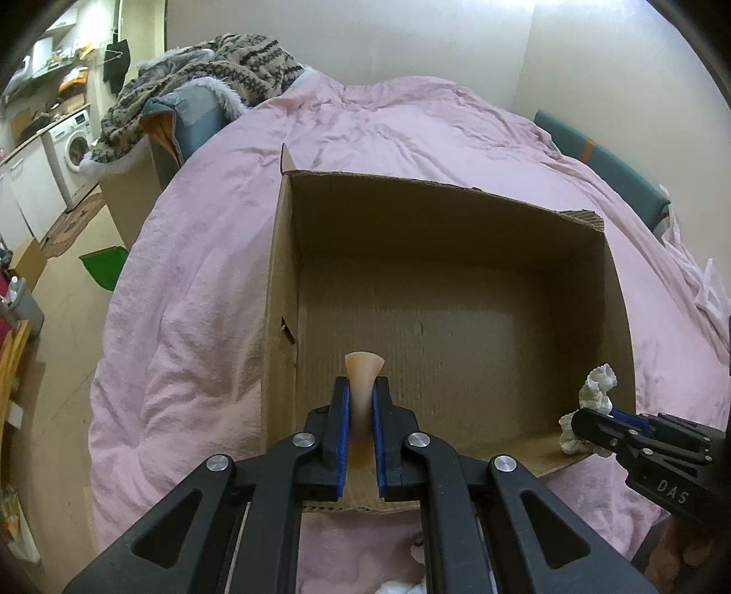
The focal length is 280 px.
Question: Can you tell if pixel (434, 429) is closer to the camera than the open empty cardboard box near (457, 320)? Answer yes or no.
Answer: yes

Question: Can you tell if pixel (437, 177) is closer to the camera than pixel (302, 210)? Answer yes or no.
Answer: no

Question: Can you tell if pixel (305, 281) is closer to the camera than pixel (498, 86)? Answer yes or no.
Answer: yes

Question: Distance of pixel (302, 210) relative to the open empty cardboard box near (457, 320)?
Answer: 16.4cm

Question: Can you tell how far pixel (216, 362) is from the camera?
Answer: 22.9cm

